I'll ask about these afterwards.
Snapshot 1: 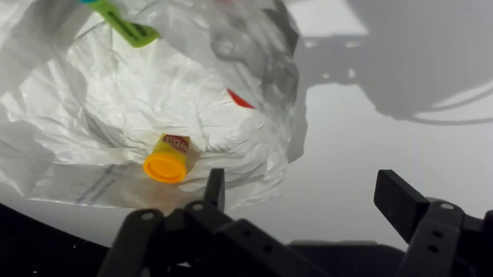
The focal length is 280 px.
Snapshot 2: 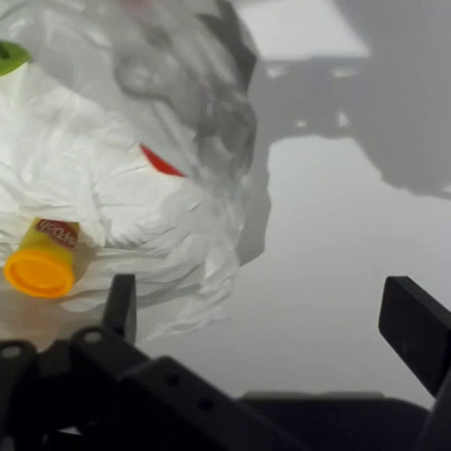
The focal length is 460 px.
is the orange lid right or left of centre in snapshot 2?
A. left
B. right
A. left

